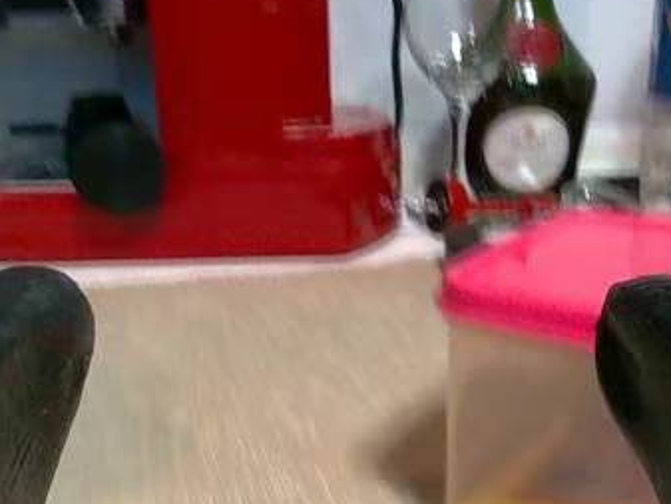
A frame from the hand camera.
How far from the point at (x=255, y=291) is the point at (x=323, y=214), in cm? About 7.1 cm
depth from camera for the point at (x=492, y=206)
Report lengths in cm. About 49.8 cm
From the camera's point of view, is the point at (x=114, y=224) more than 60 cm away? No
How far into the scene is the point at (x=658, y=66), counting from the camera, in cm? About 24.5 cm
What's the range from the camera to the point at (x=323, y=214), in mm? About 449 mm
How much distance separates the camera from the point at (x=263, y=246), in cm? About 44.9 cm
